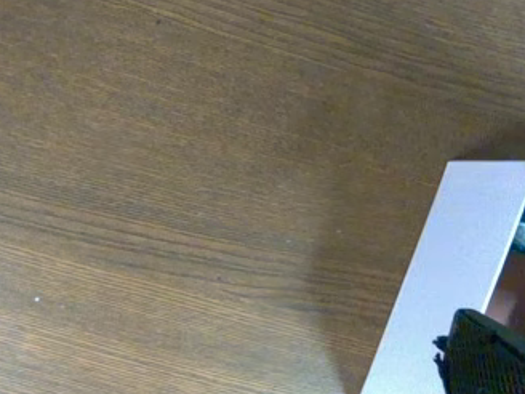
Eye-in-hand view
the box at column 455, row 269 left-right offset from the jaws:
right by 153 mm
remaining gripper advance to the box:
176 mm
